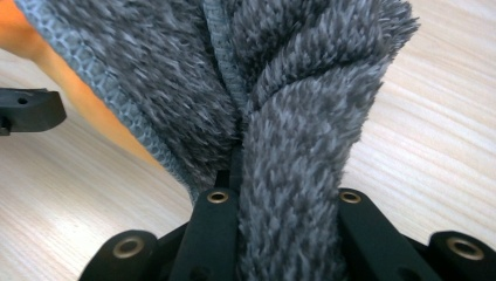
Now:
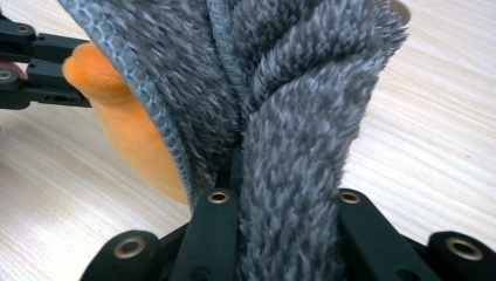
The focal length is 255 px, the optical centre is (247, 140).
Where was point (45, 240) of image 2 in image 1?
[48, 219]
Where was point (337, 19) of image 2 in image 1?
moved
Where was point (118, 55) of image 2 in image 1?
moved
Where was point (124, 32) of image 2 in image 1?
moved
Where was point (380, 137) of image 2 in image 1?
[419, 113]
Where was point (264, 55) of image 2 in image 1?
moved
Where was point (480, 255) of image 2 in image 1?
on the gripper
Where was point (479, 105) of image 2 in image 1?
out of view
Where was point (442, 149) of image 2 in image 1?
[492, 127]
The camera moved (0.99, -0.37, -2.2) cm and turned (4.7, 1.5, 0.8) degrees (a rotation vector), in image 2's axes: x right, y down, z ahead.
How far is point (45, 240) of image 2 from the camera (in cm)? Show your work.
Match in image 1: (48, 219)
Lens distortion: small
With the camera's turn undone = (48, 219) rotated by (-4.7, -1.5, -0.8) degrees = (32, 248)
Parallax in x = 32 - 45 = -13 px
Pixels from centre = 32 - 247 = -215 px
Depth = (focal length * move right - pixels from centre * move ahead) / parallax = (255 * 0.99 - (-215) * (-2.2)) / (-13) = (252.45 - 473) / (-13) = -220.55 / (-13) = 17.0 cm
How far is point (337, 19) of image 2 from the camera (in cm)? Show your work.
Match in image 1: it moved, so can't triangulate
Depth ≈ 7.0 cm
